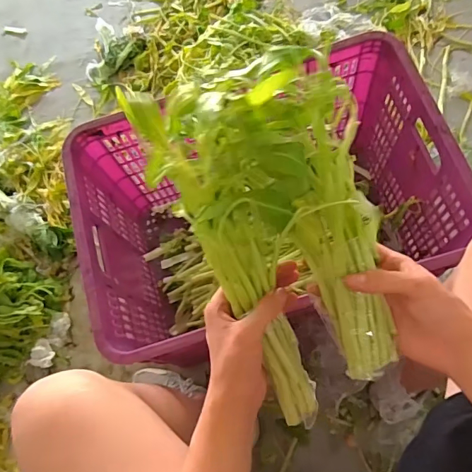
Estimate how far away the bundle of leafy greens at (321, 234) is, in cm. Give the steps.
Edges: (285, 48), (379, 375)
True size: about 32.7 cm
Size in the image = sqrt((379 - 285)^2 + (375 - 48)^2) = 340 px
Focal length: about 430 px
Depth = focal length * true size / size in the image = 430 * 32.7 / 340 = 41.4 cm
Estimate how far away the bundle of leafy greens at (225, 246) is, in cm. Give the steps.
Edges: (176, 91), (294, 426)
True size: about 34.5 cm
Size in the image = sqrt((294 - 176)^2 + (426 - 91)^2) = 355 px
Depth = focal length * true size / size in the image = 430 * 34.5 / 355 = 41.8 cm
